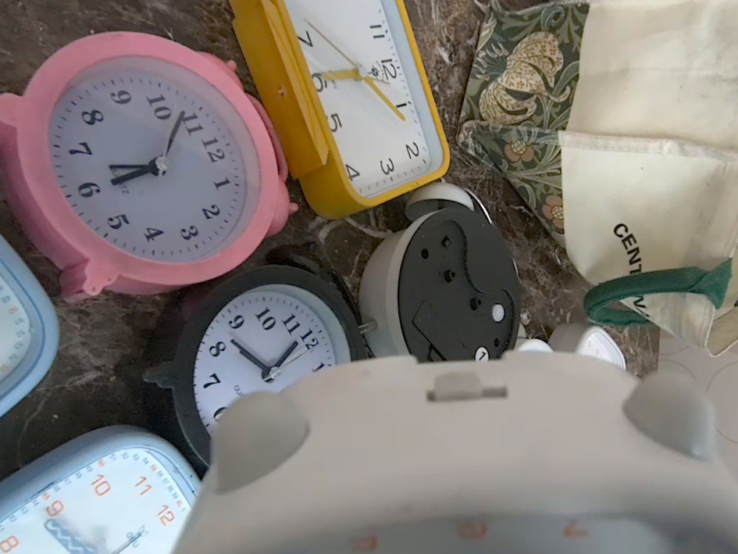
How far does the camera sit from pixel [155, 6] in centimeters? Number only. 29.9
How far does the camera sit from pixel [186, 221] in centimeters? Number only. 27.2
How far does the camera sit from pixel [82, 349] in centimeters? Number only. 26.6
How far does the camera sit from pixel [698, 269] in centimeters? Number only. 33.5
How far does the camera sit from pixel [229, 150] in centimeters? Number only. 28.8
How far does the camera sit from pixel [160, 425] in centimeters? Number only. 25.8
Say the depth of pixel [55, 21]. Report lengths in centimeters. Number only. 27.3
